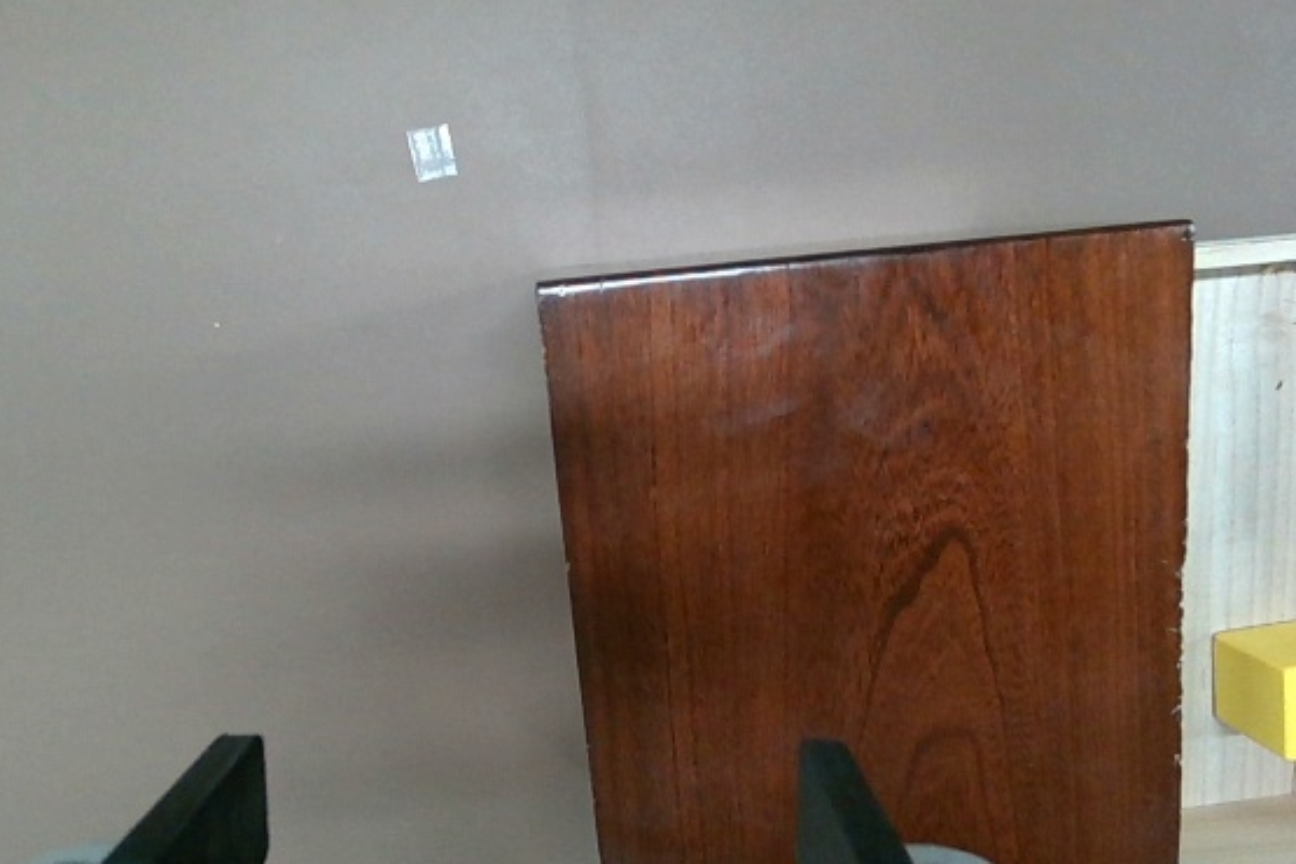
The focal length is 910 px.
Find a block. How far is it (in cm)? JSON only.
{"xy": [1278, 692], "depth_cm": 44.4}
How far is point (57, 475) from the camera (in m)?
0.559
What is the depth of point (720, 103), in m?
0.535
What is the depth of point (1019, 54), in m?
0.536
